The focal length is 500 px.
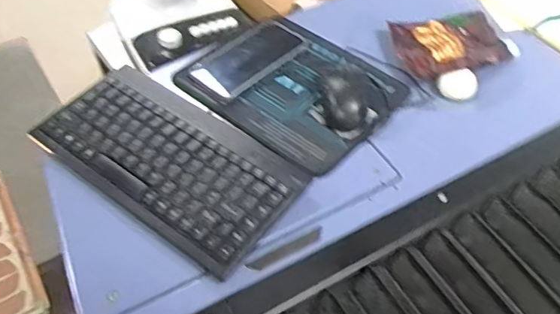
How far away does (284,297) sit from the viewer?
475 mm

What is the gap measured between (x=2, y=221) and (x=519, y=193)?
0.771 m

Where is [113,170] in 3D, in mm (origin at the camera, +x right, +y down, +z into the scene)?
(-178, 15, 540)

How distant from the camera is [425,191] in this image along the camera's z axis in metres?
0.559

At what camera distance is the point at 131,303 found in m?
0.465

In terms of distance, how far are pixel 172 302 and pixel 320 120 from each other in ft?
0.911

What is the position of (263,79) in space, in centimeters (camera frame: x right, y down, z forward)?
(-2.2, -10.3, 66.4)

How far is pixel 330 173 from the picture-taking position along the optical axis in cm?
56.1

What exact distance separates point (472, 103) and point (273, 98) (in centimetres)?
26.8

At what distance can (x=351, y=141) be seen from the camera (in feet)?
1.960

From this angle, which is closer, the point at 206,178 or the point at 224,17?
the point at 206,178

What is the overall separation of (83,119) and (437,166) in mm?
407

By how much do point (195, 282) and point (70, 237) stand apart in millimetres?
143

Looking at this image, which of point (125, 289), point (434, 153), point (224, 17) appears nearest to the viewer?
point (125, 289)

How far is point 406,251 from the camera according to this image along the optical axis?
0.510 meters

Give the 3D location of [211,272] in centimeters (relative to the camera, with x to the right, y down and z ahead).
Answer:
(-6.5, 10.9, 47.8)

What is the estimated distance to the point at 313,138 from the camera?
59.9 centimetres

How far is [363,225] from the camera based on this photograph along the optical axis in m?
0.529

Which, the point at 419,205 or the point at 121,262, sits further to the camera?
the point at 419,205

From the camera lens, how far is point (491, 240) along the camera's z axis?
0.532 m

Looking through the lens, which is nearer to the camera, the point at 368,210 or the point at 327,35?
the point at 368,210

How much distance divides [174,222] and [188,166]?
0.225ft

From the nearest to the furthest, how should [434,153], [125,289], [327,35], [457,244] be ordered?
[125,289] < [457,244] < [434,153] < [327,35]
